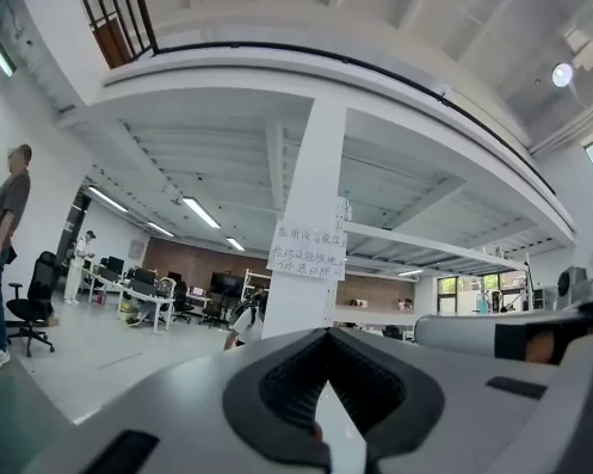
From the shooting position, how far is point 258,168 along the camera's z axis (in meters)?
2.24

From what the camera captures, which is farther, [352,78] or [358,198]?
[358,198]

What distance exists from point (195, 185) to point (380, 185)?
2914mm

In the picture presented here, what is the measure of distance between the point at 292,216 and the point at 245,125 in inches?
54.39

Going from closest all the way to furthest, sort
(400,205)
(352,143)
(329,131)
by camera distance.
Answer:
(329,131) < (352,143) < (400,205)

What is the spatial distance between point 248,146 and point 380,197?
1.80 meters

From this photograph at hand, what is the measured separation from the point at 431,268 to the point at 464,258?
1.574 ft

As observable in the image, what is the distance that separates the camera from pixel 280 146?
5.462 feet

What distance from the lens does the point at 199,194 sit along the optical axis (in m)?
3.20

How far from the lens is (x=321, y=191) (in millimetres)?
781

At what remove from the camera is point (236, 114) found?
3.927ft

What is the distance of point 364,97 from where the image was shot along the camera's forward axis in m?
1.03

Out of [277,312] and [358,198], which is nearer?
[277,312]

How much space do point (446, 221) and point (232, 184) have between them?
3615 mm

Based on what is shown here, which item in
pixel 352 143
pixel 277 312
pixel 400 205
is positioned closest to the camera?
pixel 277 312

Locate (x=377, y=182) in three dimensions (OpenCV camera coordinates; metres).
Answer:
(0.971, -0.680, 1.987)

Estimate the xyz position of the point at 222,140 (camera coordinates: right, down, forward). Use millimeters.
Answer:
(-826, -1039, 1799)

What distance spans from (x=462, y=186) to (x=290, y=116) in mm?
1826

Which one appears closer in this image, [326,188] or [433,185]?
[326,188]

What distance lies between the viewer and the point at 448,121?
100.0 centimetres

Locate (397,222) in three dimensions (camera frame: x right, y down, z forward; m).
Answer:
(1.605, -0.236, 2.565)

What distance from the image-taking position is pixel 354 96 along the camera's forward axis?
1.02 meters

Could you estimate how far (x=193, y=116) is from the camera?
59.18 inches
